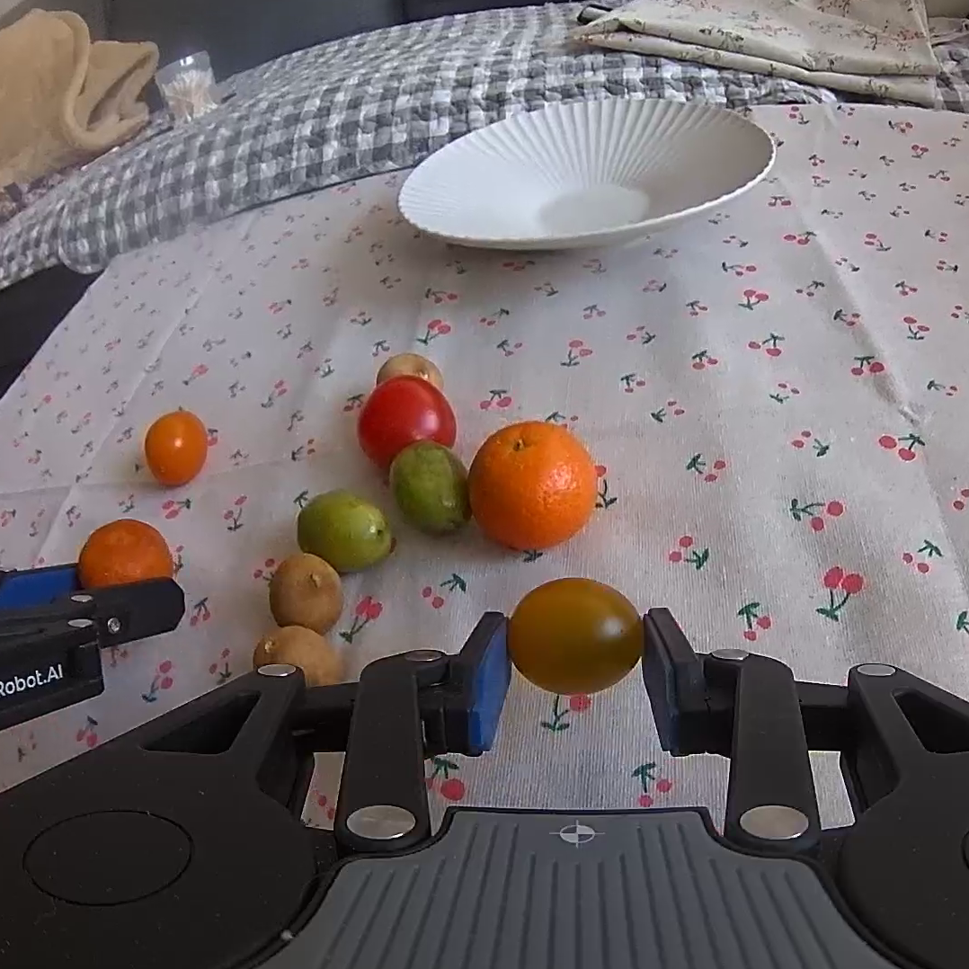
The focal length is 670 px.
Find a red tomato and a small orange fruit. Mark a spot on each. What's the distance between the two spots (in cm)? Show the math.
Red tomato: pixel (405, 409), depth ≈ 24.3 cm
Small orange fruit: pixel (530, 478), depth ≈ 20.3 cm
Difference across the image ≈ 5.5 cm
Depth difference = 24.3 − 20.3 = 4.0 cm
Total distance = √(difference across the image² + depth difference²) = √(5.5² + 4.0²) = 6.8 cm
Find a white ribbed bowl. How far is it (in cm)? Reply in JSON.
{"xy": [595, 170], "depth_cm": 40.4}
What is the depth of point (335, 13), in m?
0.811
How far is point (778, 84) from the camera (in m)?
0.431
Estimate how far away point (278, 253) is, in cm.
43.0
